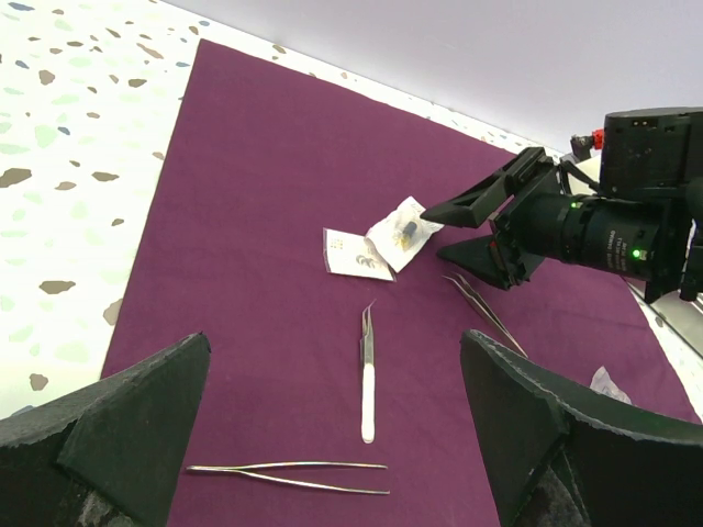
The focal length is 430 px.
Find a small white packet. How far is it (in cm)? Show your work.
Pixel: (399, 236)
Opposite edges: (387, 216), (419, 249)
Size in pixels = √((419 - 387)² + (249 - 216)²) = 46 px
True size ≈ 4.9 cm
Depth = focal length × true size / size in pixels = 430 × 4.9 / 46 = 45.8 cm
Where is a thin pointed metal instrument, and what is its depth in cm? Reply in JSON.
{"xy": [247, 469], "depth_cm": 26.5}
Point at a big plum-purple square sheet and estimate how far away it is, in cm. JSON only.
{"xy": [281, 154], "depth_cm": 44.7}
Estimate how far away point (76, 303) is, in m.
0.28
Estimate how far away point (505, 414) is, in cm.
10.6
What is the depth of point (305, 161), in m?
0.46
